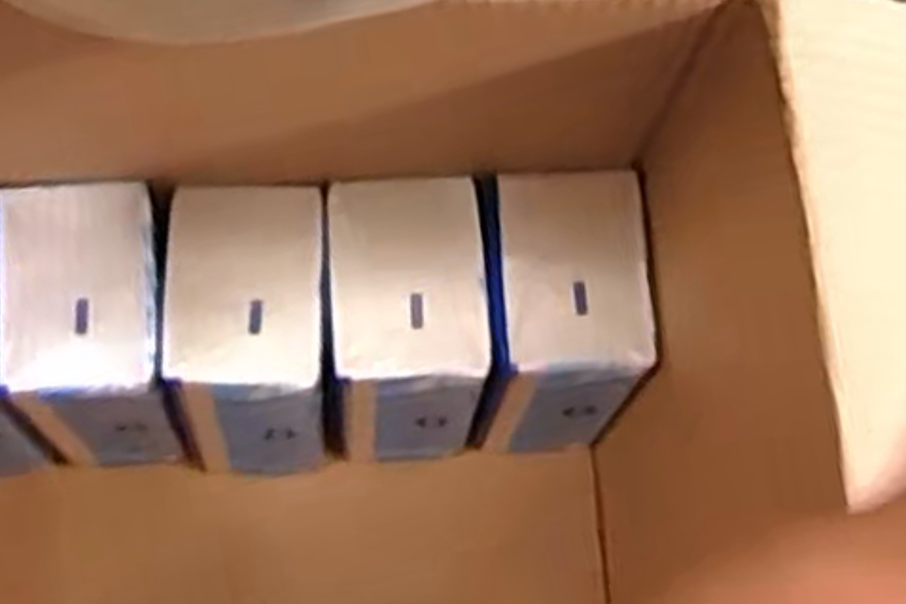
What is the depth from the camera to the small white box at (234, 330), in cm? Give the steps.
Edge pixels: (240, 187), (244, 475)
True span parallel to the image plane ~ 13.1 cm
Span in the image = sqrt((244 - 240)**2 + (475 - 187)**2) = 288 px
Focal length ~ 1330 px
Depth = focal length * true span / span in the image = 1330 * 13.1 / 288 = 60.5 cm
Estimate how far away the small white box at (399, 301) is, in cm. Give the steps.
Edge pixels: (397, 179), (418, 459)
True span parallel to the image plane ~ 12.6 cm
Span in the image = sqrt((418 - 397)**2 + (459 - 179)**2) = 281 px
Depth = focal length * true span / span in the image = 1330 * 12.6 / 281 = 59.6 cm
